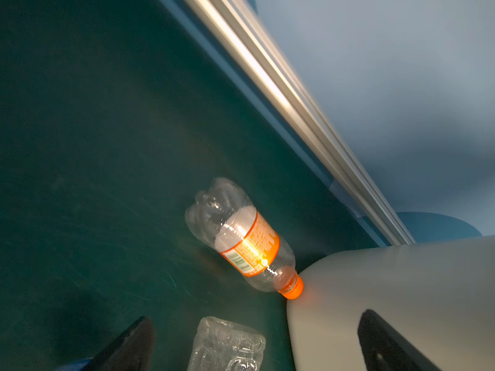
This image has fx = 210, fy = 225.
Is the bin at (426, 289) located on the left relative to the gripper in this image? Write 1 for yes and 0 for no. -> 0
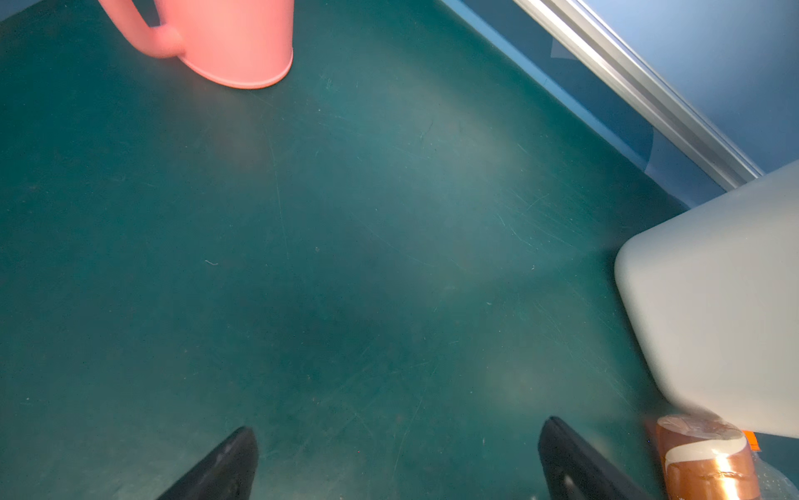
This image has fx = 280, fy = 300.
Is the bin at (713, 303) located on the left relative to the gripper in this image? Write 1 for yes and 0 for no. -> 0
